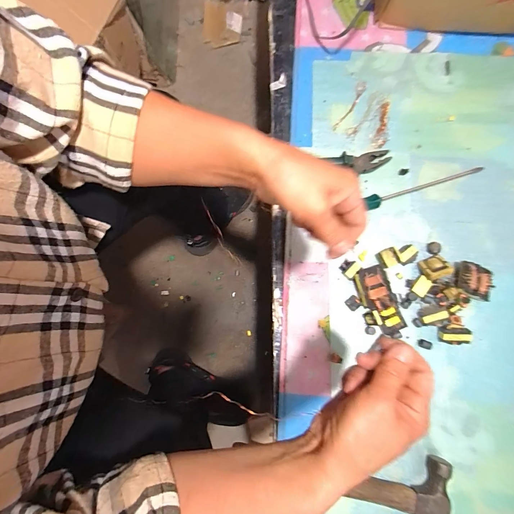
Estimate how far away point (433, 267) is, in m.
0.432
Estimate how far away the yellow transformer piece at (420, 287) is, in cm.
45.5
